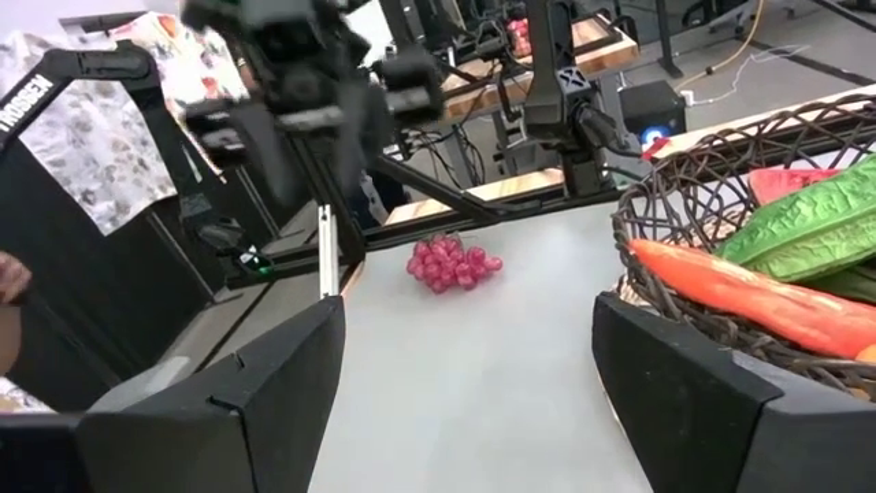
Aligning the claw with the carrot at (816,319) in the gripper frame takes 20 centimeters right and 7 centimeters down.
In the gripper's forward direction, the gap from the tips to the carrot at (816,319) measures 12 centimeters.
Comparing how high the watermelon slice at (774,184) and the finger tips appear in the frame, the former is higher.
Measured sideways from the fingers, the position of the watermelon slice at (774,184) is 26 centimeters right.
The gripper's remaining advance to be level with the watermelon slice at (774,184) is 25 centimeters.
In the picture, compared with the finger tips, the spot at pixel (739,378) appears lower.
